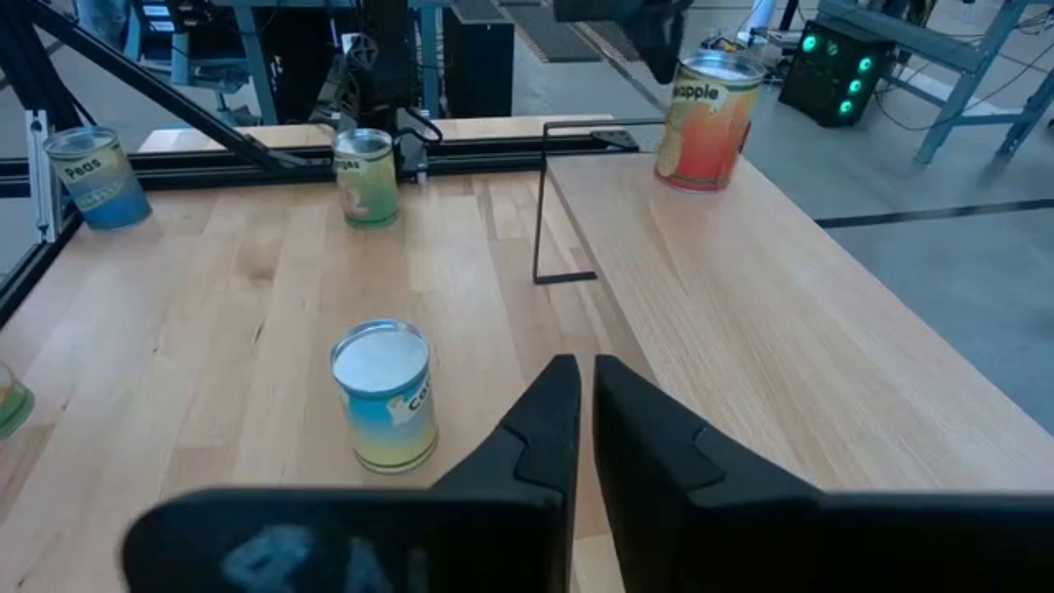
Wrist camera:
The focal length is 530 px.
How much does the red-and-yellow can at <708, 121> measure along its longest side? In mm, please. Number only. 113
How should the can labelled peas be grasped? Around its sides, keeping it upright
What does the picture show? A black gripper hovers over a wooden work surface with several colourful cans on it, one of them on a raised wooden shelf, in a workshop-like space.
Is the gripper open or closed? Nearly closed
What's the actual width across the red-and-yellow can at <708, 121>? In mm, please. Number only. 69
